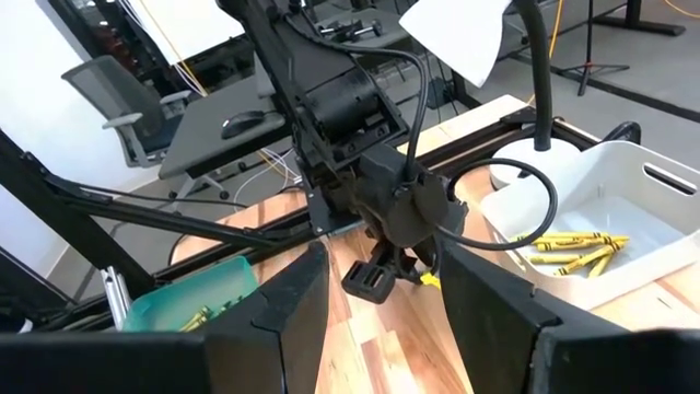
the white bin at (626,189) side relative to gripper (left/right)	right
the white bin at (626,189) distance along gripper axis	30.4 cm
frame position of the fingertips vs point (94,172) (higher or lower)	lower
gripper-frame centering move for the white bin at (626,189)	right 31.4 cm, down 8.5 cm
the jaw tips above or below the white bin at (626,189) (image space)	below
